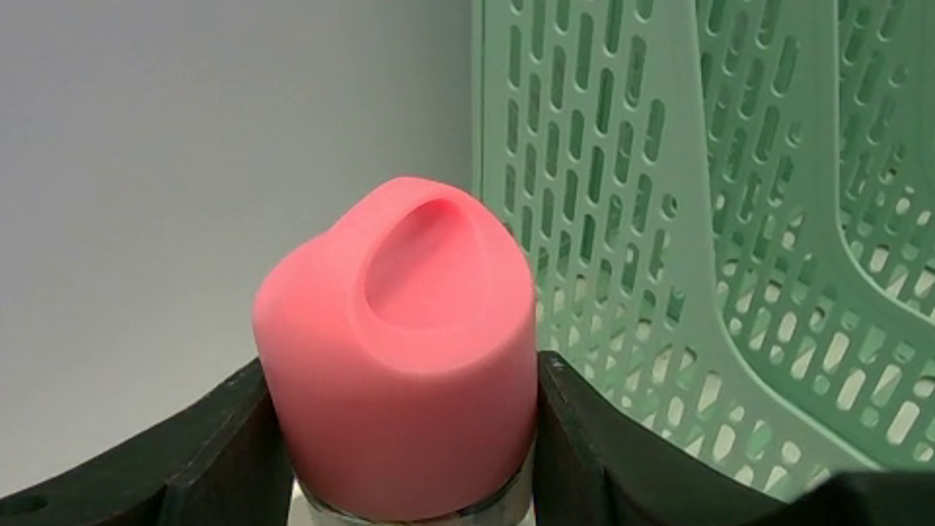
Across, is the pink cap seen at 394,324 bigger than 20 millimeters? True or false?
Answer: True.
